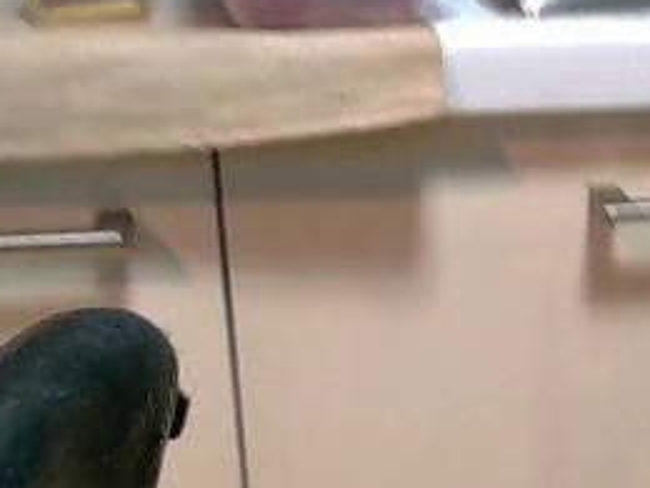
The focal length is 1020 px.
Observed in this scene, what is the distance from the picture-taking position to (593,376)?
1.752 ft

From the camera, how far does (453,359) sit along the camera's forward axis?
1.724 ft

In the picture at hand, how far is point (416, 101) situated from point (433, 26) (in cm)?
4.0

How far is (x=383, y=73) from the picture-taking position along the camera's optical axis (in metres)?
0.432

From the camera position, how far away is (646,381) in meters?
0.537

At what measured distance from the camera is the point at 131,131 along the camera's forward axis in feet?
1.457

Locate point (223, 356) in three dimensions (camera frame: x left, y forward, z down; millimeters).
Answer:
(50, 516, 57)

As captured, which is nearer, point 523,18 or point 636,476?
point 523,18

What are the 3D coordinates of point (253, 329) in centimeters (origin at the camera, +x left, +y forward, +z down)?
(3.4, 51.0, 4.3)

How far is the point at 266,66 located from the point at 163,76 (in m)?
0.043

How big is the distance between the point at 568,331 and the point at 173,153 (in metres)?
0.221

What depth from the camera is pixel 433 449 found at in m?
0.548

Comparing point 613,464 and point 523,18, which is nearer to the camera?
point 523,18

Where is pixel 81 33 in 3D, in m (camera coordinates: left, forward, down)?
(0.104, 0.450, -0.090)

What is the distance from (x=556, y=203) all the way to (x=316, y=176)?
0.119 metres

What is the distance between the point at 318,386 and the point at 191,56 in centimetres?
18.7

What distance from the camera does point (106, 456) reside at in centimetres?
8.4

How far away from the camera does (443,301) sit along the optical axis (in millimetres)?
511

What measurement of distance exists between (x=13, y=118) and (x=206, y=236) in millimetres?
100

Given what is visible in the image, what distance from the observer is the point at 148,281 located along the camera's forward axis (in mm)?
495
